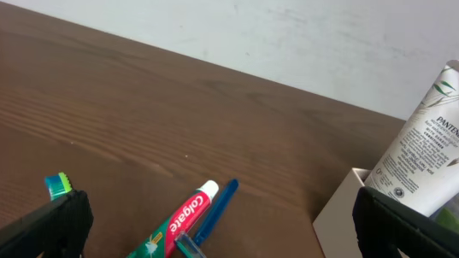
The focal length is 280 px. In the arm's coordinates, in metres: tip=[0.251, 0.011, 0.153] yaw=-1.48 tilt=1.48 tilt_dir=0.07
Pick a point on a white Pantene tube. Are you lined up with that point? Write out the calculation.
White Pantene tube: at (432, 161)
Going straight down, the gripper lands: below the image
Gap right in the image ≈ 0.173 m
Gap up in the image ≈ 0.090 m
Image right, in the arm's axes = (cos(yaw), sin(yaw)) = (cos(-1.48), sin(-1.48)) = (0.091, -0.996)
Image up, in the arm's axes = (-sin(yaw), cos(yaw)) = (0.996, 0.091)
Move = gap right · image right + gap up · image up = 0.173 · (0.091, -0.996) + 0.090 · (0.996, 0.091) = (0.105, -0.164) m
Goal = tip + move = (0.251, 0.011) + (0.105, -0.164) = (0.356, -0.153) m
Distance to move = √(0.105² + (-0.164)²) = 0.195 m
Lined up (within 0.02 m)? 0.195 ≥ 0.02, so no
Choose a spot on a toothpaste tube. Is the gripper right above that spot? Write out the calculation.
Toothpaste tube: at (195, 207)
Going straight down, the gripper lands: below the image
Gap right in the image ≈ 0.022 m
Gap up in the image ≈ 0.117 m
Image right, in the arm's axes = (cos(yaw), sin(yaw)) = (cos(-1.48), sin(-1.48)) = (0.091, -0.996)
Image up, in the arm's axes = (-sin(yaw), cos(yaw)) = (0.996, 0.091)
Move = gap right · image right + gap up · image up = 0.022 · (0.091, -0.996) + 0.117 · (0.996, 0.091) = (0.119, -0.011) m
Goal = tip + move = (0.251, 0.011) + (0.119, -0.011) = (0.370, 0.000) m
Distance to move = √(0.119² + (-0.011)²) = 0.120 m
Lined up (within 0.02 m)? 0.120 ≥ 0.02, so no
